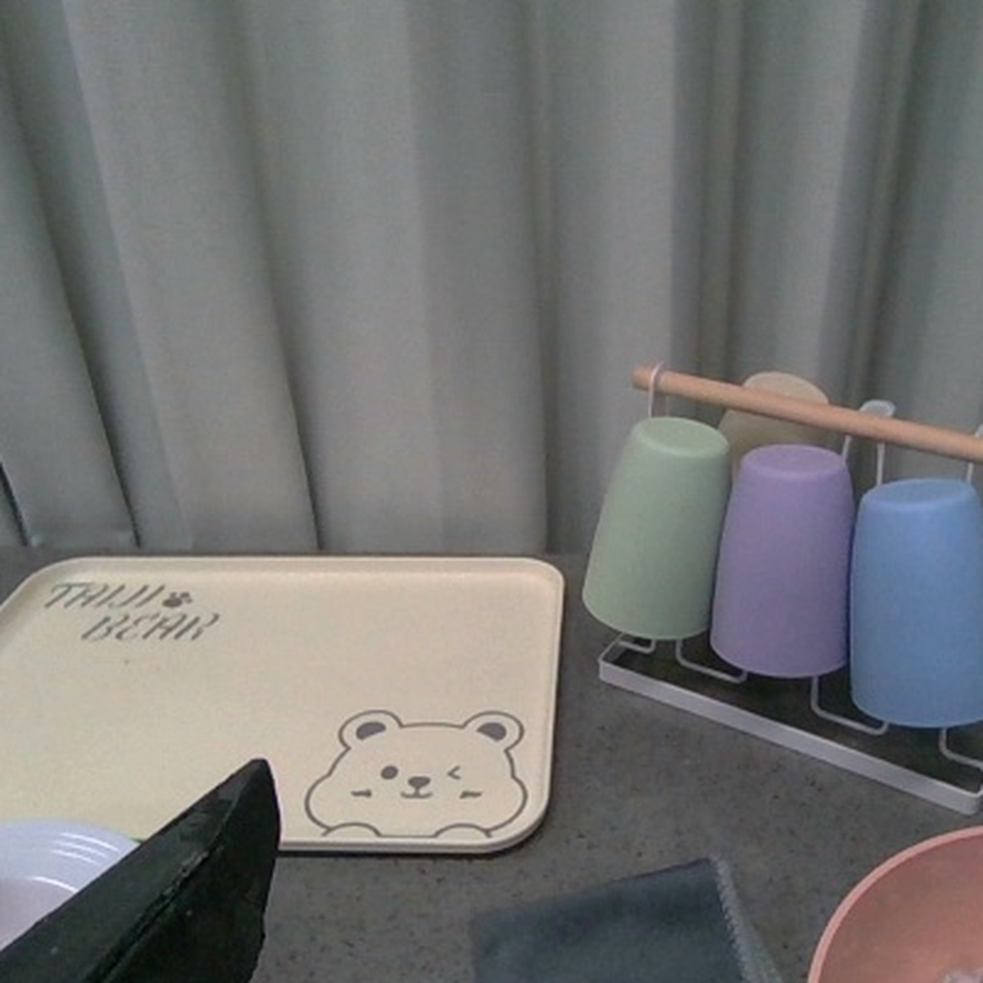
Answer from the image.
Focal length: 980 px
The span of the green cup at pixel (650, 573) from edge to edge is 70mm.
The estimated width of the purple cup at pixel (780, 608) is 68mm.
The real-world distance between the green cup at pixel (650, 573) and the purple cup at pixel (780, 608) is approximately 74mm.
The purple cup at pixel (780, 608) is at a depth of 499mm.
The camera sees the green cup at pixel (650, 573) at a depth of 532mm.
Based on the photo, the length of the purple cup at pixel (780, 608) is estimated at 120mm.
